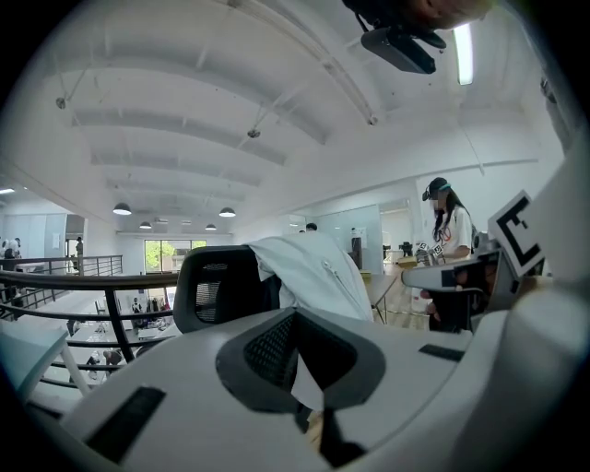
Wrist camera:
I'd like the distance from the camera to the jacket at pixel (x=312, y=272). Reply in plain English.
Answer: From where the picture was taken, the jacket at pixel (x=312, y=272) is about 0.16 metres away.
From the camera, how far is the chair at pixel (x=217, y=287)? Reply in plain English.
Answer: In camera coordinates, the chair at pixel (x=217, y=287) has a depth of 0.22 metres.
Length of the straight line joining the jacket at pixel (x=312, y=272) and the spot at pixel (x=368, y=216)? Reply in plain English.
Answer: Measured point to point, the jacket at pixel (x=312, y=272) and the spot at pixel (x=368, y=216) are 4.24 metres apart.
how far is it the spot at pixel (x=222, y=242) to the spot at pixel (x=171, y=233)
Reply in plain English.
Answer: The vector from the spot at pixel (x=222, y=242) to the spot at pixel (x=171, y=233) has a length of 2.32 metres.
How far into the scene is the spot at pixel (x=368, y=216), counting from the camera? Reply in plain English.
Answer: Judging by eye, the spot at pixel (x=368, y=216) is 3.77 metres from the camera.
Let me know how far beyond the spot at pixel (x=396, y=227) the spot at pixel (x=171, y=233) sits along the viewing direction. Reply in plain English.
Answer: Depth-wise, the spot at pixel (x=171, y=233) exceeds the spot at pixel (x=396, y=227) by 1.37 metres.
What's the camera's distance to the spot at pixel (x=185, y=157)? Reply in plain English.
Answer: Looking through the camera, the spot at pixel (x=185, y=157) is about 2.95 metres away.
